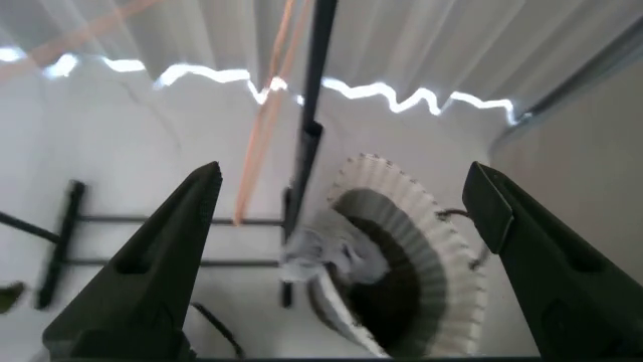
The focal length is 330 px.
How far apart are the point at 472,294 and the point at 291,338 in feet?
1.918

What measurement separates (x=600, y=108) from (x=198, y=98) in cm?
141.6

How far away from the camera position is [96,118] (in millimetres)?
1234

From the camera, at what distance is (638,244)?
2.895ft

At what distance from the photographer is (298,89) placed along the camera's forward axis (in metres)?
1.356

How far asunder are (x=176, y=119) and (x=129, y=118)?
176mm

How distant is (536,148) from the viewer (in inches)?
47.65

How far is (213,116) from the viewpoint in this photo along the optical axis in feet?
4.272

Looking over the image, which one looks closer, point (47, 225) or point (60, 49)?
point (47, 225)

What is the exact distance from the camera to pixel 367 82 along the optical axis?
1394mm

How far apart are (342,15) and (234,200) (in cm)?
73.5

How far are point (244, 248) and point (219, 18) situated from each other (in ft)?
2.635

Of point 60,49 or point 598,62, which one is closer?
point 598,62

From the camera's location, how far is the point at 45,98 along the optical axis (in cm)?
123.4

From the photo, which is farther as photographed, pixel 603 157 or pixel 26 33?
pixel 26 33

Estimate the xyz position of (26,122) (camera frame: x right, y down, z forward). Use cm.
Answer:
(-108.1, -21.8, 119.0)

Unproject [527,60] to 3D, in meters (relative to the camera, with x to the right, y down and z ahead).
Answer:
(0.791, -0.453, 1.207)

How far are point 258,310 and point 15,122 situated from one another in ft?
3.701

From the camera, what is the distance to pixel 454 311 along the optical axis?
774 millimetres

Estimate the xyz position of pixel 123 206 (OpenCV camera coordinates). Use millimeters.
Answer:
(-678, 89, 1123)

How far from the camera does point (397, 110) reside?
143.3 cm
